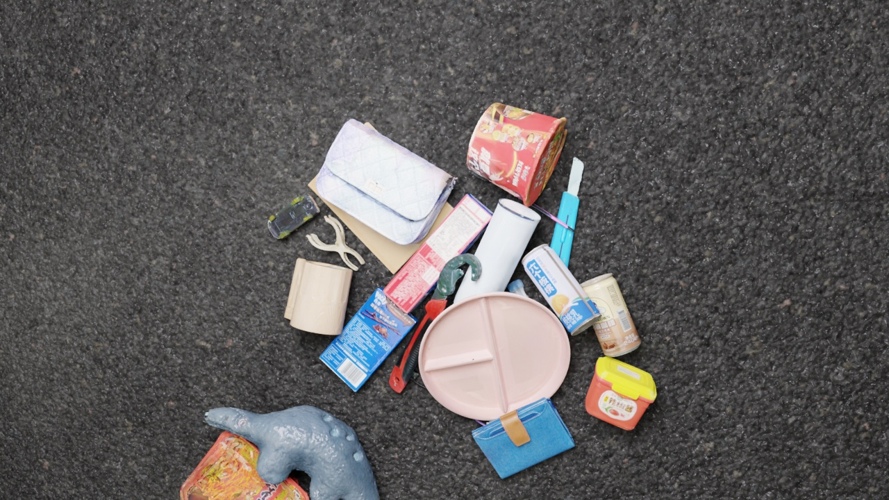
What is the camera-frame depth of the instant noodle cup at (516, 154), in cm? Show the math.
Opposite edges: (564, 117), (524, 204)
Real span across the view ≈ 14.2 cm
Apparent span = √((564 − 524)² + (204 − 117)²) = 96 px
Focal length ≈ 640 px
Depth = focal length × real span / apparent span = 640 × 14.2 / 96 = 94.7 cm
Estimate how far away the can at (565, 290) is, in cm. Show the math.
Opposite edges: (533, 248), (588, 327)
Real span across the view ≈ 14.3 cm
Apparent span = √((588 − 533)² + (327 − 248)²) = 96 px
Depth = focal length × real span / apparent span = 640 × 14.3 / 96 = 95.3 cm
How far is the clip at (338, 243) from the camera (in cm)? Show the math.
Opposite edges: (315, 234), (354, 270)
Real span across the view ≈ 8.7 cm
Apparent span = √((354 − 315)² + (270 − 234)²) = 53 px
Depth = focal length × real span / apparent span = 640 × 8.7 / 53 = 105.1 cm
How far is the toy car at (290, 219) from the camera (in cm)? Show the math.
Opposite edges: (270, 232), (315, 200)
Real span across the view ≈ 9.1 cm
Apparent span = √((315 − 270)² + (232 − 200)²) = 55 px
Depth = focal length × real span / apparent span = 640 × 9.1 / 55 = 105.9 cm
